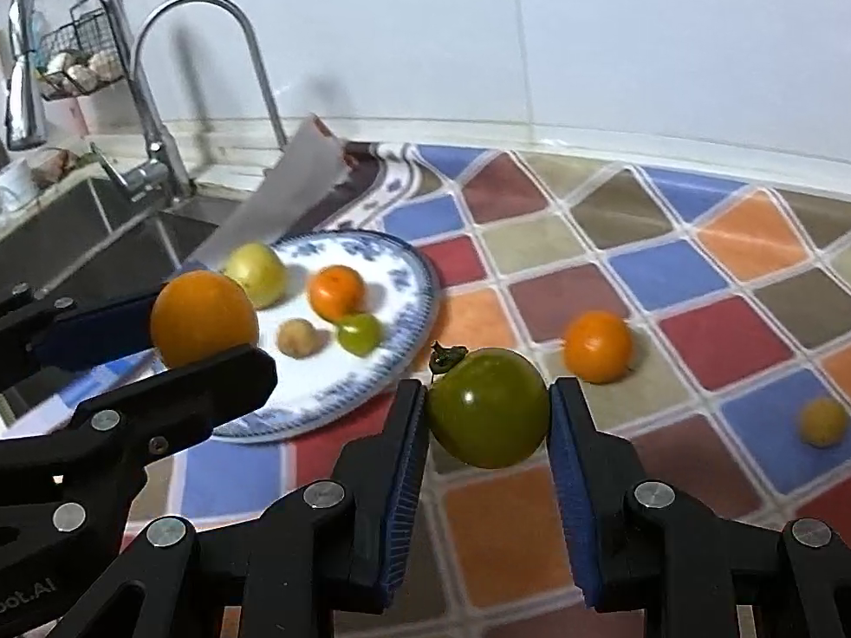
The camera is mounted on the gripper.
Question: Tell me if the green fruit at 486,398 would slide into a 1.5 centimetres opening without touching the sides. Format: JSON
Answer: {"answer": false}

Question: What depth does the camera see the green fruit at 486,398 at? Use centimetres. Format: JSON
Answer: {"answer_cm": 10.7}

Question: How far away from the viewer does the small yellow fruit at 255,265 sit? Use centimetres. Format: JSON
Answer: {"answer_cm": 36.8}

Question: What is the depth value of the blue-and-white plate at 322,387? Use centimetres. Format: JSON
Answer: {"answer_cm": 30.7}

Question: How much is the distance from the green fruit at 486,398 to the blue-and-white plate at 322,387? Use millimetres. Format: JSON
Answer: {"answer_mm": 230}

